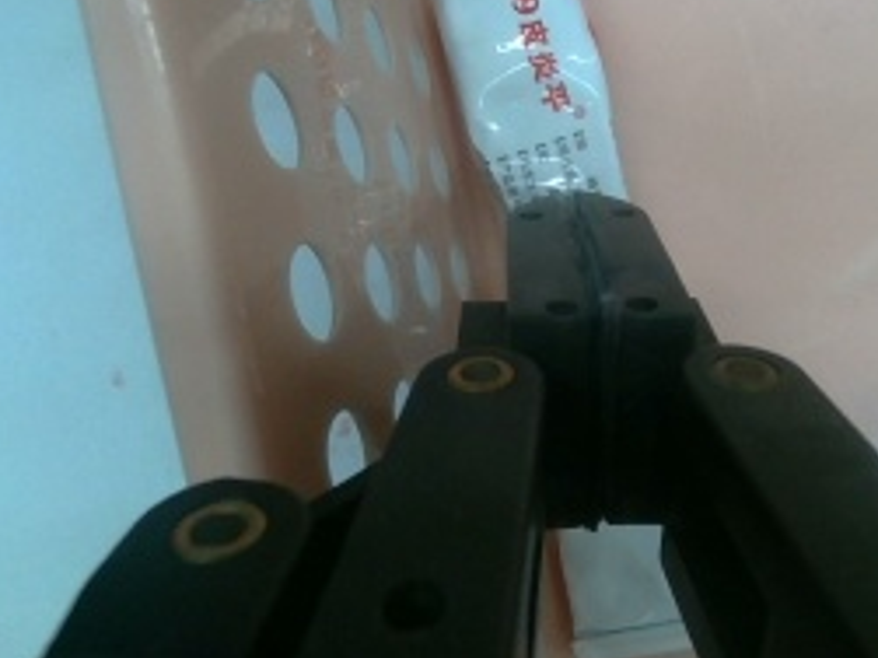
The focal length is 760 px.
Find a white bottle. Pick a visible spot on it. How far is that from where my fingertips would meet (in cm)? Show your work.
Where the fingertips would meet: at (566, 275), depth: about 10.8 cm
White bottle: at (512, 22), depth: about 11.5 cm
Ahead = object depth - fingertip depth = 11.5 - 10.8 = 0.7 cm
Right of the fingertips: about -0.8 cm
Down from the fingertips: about -3.9 cm
Straight-line distance = sqrt(ahead^2 + right^2 + down^2) = sqrt(0.7^2 + (-0.8)^2 + (-3.9)^2) = 4.0 cm
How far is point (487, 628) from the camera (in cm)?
4.7
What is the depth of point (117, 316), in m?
0.143
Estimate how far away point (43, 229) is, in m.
0.144
